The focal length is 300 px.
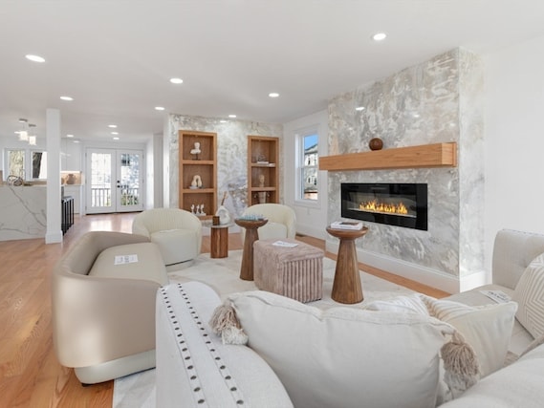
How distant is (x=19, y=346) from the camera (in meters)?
2.07

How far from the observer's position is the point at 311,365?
24.4 inches

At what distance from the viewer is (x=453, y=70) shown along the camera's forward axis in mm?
2996

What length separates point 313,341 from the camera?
24.9 inches

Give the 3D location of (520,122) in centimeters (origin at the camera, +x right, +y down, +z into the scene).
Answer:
(247, -81, 286)

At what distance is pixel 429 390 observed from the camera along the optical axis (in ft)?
1.93

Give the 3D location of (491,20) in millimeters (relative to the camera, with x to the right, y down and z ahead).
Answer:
(1873, -1562, 2459)

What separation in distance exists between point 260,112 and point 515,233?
468 centimetres

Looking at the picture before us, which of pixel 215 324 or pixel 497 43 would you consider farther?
pixel 497 43

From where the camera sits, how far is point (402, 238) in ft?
11.8

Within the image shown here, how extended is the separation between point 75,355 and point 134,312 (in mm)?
327

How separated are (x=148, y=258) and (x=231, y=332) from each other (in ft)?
7.09

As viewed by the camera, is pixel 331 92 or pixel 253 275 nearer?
pixel 253 275

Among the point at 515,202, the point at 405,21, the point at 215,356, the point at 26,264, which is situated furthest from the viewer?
the point at 26,264

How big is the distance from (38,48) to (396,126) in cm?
399

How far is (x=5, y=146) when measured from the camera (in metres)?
8.96

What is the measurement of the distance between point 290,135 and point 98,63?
399 centimetres

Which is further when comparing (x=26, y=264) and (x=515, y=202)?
(x=26, y=264)

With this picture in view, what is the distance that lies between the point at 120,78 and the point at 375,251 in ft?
13.3

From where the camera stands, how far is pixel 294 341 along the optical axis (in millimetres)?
650

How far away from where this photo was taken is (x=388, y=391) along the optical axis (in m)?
0.59

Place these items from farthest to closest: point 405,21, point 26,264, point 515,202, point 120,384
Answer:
point 26,264
point 515,202
point 405,21
point 120,384

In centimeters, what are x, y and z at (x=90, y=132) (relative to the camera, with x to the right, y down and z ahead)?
(-502, -199, 841)
